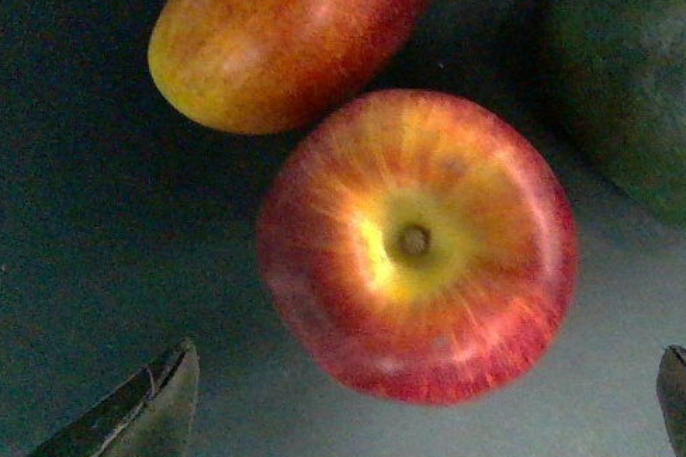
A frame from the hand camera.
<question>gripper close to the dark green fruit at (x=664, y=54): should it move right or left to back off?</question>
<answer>left</answer>
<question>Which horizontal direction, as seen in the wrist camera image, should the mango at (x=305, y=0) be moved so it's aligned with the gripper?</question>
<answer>right</answer>
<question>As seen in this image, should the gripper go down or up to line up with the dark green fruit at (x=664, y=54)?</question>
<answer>up</answer>
